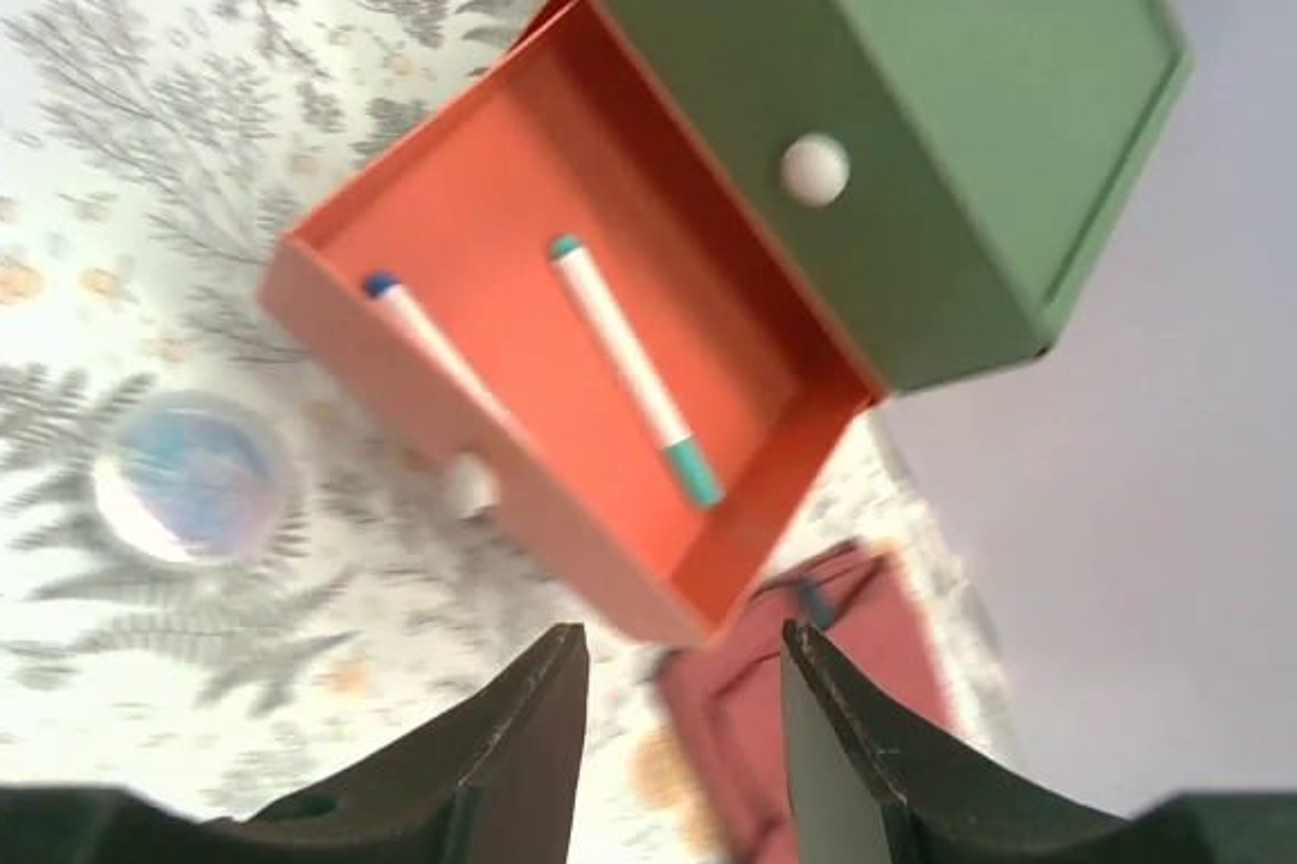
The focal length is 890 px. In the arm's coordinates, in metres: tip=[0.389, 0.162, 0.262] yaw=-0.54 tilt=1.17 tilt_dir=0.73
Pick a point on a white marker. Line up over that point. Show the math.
White marker: pixel (571, 258)
Where the gripper would land: (327, 677)
Offset right in the picture ~ 0.058 m
Offset up in the picture ~ 0.160 m
Picture right, in the arm's axes = (cos(yaw), sin(yaw)) = (cos(-0.54), sin(-0.54)) = (0.858, -0.514)
Picture up, in the arm's axes = (-sin(yaw), cos(yaw)) = (0.514, 0.858)
Move = offset right * picture right + offset up * picture up = 0.058 * (0.858, -0.514) + 0.160 * (0.514, 0.858) = (0.132, 0.107) m
Target = tip + move = (0.389, 0.162) + (0.132, 0.107) = (0.521, 0.269) m
Length of the move = sqrt(0.132**2 + 0.107**2) = 0.170 m
Lined up to begin with (within 0.02 m)? 0.170 >= 0.02, so no
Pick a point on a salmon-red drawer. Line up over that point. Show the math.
Salmon-red drawer: pixel (562, 145)
Where the gripper would land: (327, 677)
Offset right in the picture ~ 0.053 m
Offset up in the picture ~ 0.210 m
Picture right, in the arm's axes = (cos(yaw), sin(yaw)) = (cos(-0.54), sin(-0.54)) = (0.858, -0.514)
Picture up, in the arm's axes = (-sin(yaw), cos(yaw)) = (0.514, 0.858)
Move = offset right * picture right + offset up * picture up = 0.053 * (0.858, -0.514) + 0.210 * (0.514, 0.858) = (0.153, 0.153) m
Target = tip + move = (0.389, 0.162) + (0.153, 0.153) = (0.542, 0.315) m
Length of the move = sqrt(0.153**2 + 0.153**2) = 0.216 m
Lined up to begin with (within 0.02 m)? 0.216 >= 0.02, so no
